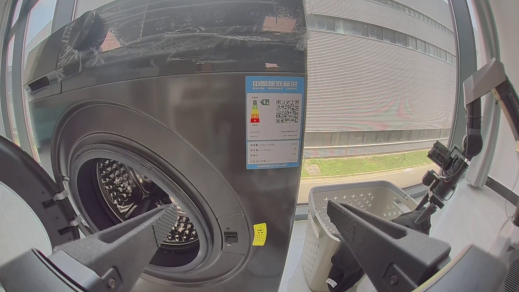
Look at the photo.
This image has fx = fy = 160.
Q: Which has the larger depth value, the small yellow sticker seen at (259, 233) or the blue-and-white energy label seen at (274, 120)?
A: It's the small yellow sticker.
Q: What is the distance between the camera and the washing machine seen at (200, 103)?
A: It's 6.8 in away.
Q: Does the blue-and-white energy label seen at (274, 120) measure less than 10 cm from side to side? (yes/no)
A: Yes.
